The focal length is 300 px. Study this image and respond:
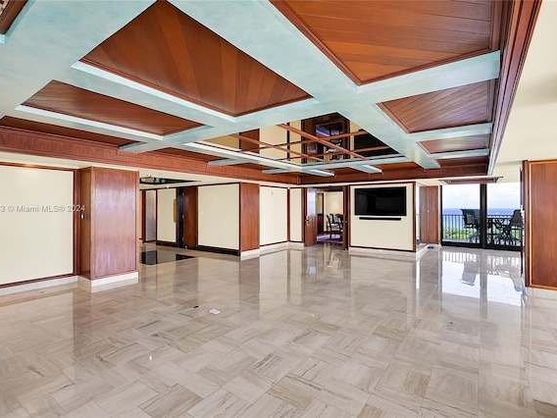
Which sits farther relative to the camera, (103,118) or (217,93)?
(103,118)

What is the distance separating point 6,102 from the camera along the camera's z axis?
283 centimetres

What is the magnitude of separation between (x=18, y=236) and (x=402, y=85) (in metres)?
6.37

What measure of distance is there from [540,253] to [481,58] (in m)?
4.57

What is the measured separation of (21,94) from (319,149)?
544cm

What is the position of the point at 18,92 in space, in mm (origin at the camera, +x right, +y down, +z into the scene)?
(-2286, -1020, 2601)

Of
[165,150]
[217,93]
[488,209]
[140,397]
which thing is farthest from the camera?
[488,209]

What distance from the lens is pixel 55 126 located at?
3.93m

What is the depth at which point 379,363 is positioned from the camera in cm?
289

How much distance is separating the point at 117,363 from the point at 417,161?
621cm

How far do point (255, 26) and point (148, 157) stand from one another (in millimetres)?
4626

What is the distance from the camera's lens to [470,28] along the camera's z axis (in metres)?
1.85

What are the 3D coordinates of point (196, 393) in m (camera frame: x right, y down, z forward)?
(-0.66, 1.49, 2.41)

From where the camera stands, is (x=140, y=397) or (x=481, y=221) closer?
(x=140, y=397)

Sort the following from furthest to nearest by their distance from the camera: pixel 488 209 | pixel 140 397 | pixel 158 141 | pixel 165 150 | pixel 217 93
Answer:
pixel 488 209 > pixel 165 150 > pixel 158 141 > pixel 217 93 > pixel 140 397

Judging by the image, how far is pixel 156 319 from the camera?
13.1 feet

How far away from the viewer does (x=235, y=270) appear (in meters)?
7.09

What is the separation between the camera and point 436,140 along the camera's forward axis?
4.72m

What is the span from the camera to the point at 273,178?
8.99 m

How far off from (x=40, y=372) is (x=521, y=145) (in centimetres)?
593

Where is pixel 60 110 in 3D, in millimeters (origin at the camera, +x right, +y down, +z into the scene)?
(-2435, -1099, 3313)

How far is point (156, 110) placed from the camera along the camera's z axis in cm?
321

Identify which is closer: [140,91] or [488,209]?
[140,91]
